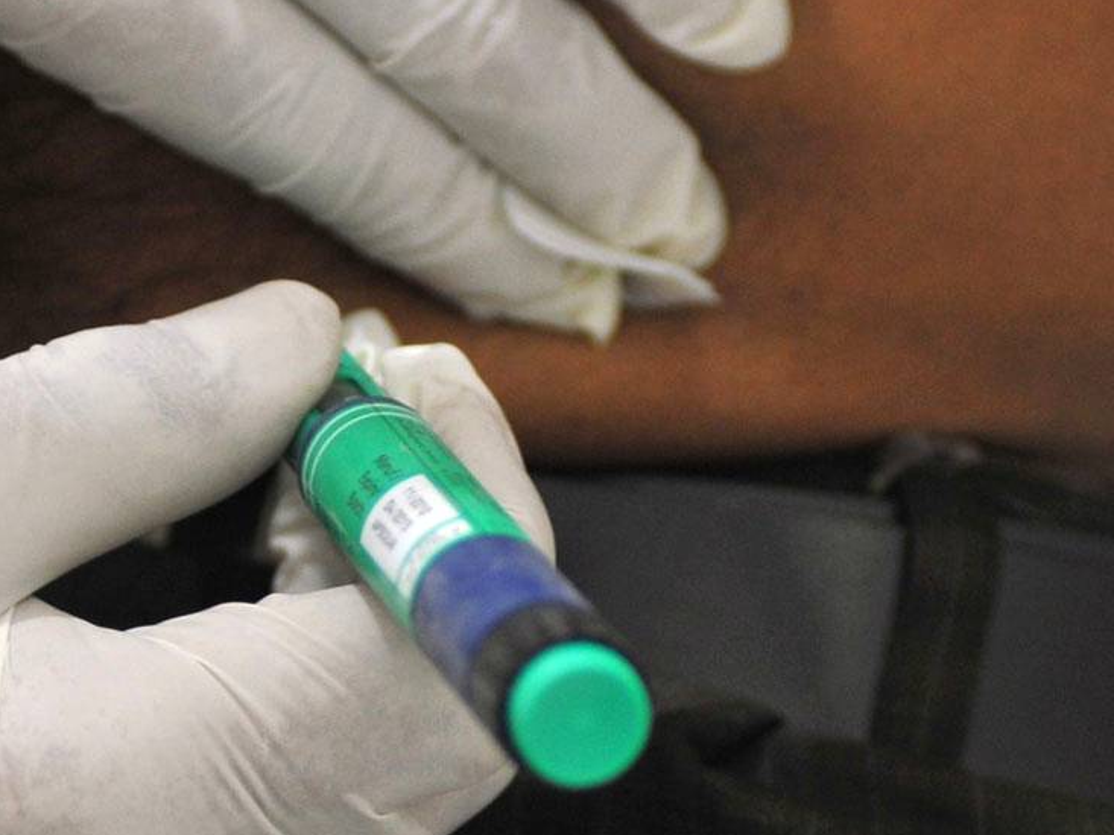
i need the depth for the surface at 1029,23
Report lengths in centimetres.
52.3
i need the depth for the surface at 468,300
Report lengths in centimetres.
52.6
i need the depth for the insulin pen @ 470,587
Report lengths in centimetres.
42.3
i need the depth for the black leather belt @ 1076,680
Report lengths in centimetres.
52.4
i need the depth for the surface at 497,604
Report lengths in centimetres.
41.9
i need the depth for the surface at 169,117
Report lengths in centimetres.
51.4
